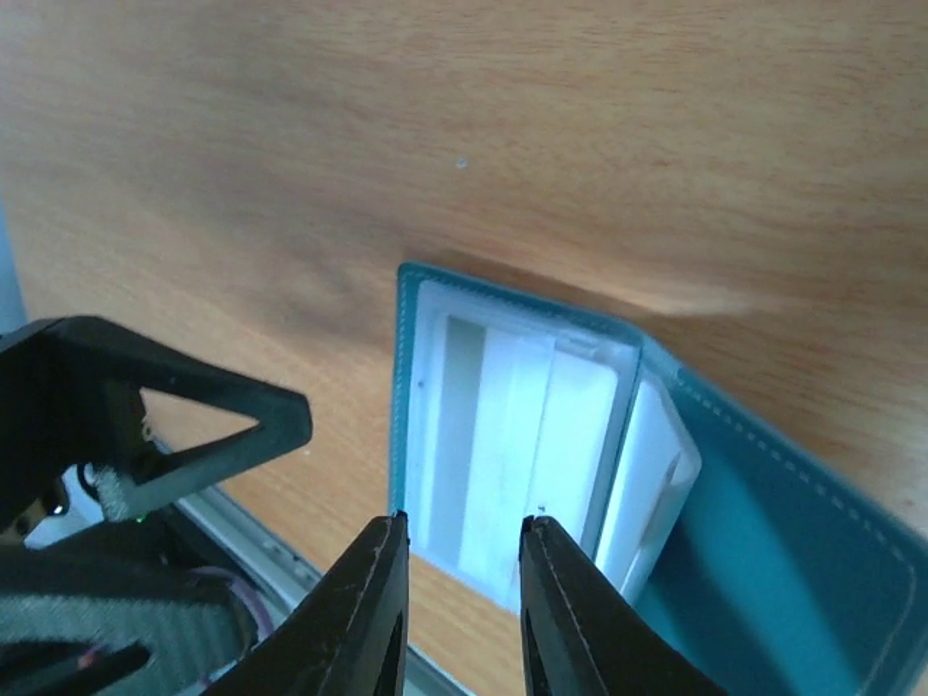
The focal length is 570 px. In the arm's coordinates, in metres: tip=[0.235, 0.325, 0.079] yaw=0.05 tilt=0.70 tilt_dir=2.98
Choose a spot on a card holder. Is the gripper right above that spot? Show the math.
Card holder: at (537, 405)
Going straight down, the gripper lands at: (615, 426)
Gap right in the image ~ -0.021 m
Gap up in the image ~ 0.000 m
Image right, in the arm's axes = (cos(yaw), sin(yaw)) = (cos(0.05), sin(0.05)) = (0.999, 0.050)
Image up, in the arm's axes = (-sin(yaw), cos(yaw)) = (-0.050, 0.999)
Move = gap right * image right + gap up * image up = -0.021 * (0.999, 0.050) + 0.000 * (-0.050, 0.999) = (-0.021, -0.001) m
Target = tip + move = (0.235, 0.325) + (-0.021, -0.001) = (0.214, 0.324) m
Length of the move = sqrt((-0.021)**2 + (-0.001)**2) = 0.021 m
Lined up (within 0.02 m)? 0.021 >= 0.02, so no
